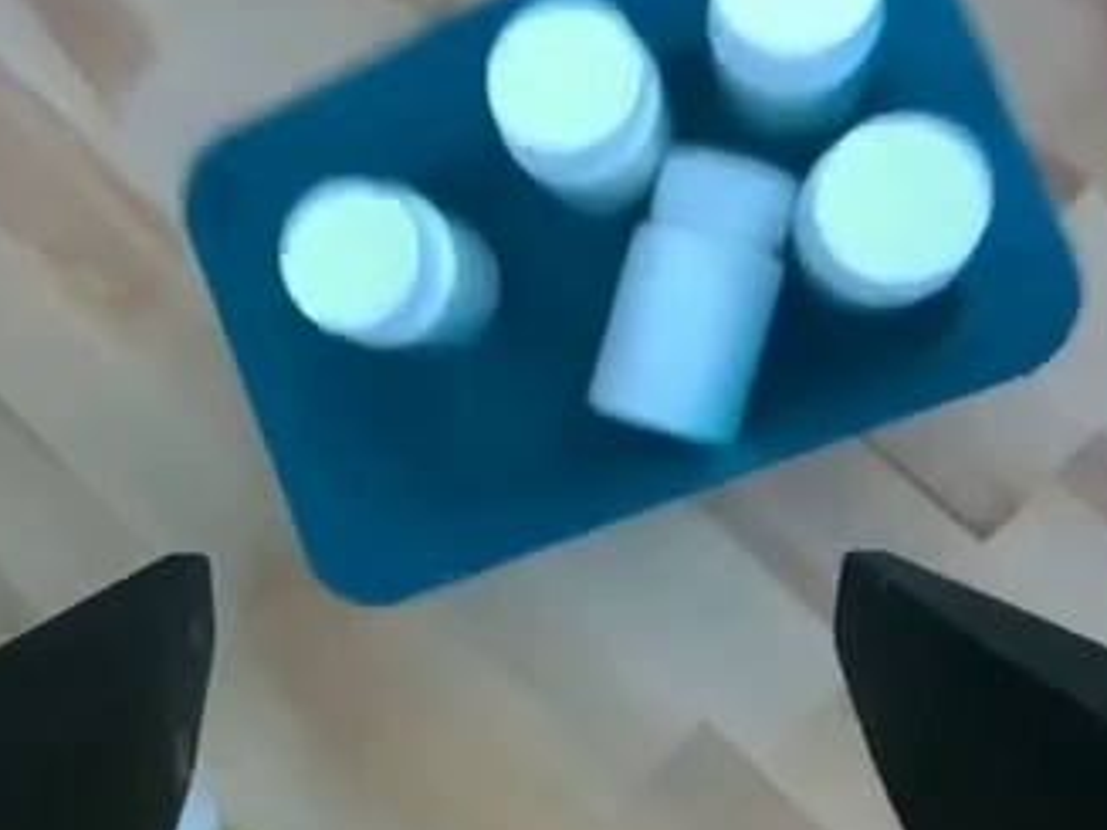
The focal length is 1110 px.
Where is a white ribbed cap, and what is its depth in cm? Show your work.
Pixel: (902, 188)
Endpoints: (832, 149), (957, 273)
Size in pixels = √((957 - 832)² + (273 - 149)²) = 176 px
Real size ≈ 3.6 cm
Depth = focal length × real size / size in pixels = 1110 × 3.6 / 176 = 22.7 cm
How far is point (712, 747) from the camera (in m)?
0.314
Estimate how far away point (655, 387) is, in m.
0.274
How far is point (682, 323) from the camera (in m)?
0.273
